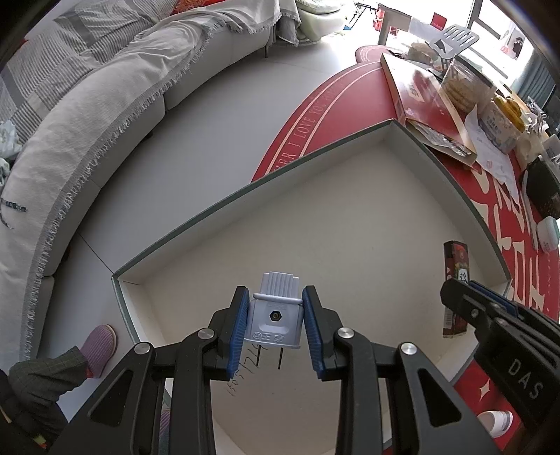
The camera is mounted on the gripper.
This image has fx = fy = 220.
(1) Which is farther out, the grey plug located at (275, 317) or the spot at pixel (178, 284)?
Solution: The spot at pixel (178, 284)
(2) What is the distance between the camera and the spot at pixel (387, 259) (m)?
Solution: 0.151m
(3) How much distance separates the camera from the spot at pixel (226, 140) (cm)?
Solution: 78.6cm
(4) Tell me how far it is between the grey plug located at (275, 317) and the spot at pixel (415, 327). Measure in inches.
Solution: 4.5in
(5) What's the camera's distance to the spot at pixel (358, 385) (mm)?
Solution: 50mm
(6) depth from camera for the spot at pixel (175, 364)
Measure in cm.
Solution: 5.9cm
